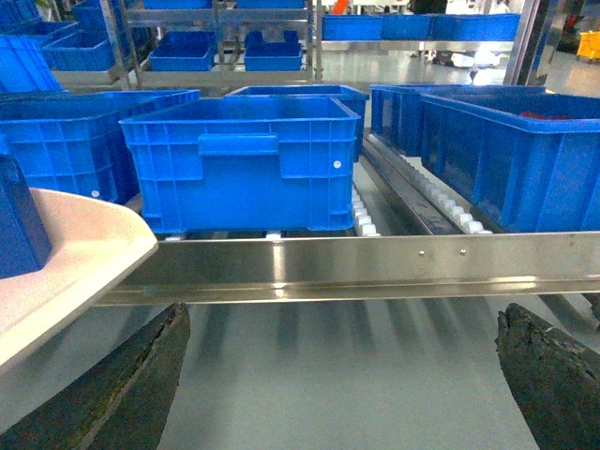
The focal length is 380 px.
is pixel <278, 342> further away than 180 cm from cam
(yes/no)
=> No
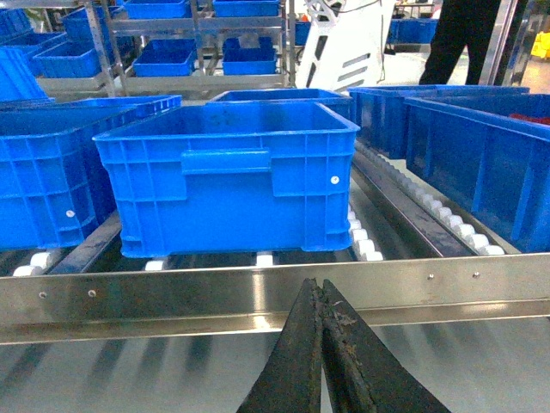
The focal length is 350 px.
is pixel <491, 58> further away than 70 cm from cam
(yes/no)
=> Yes
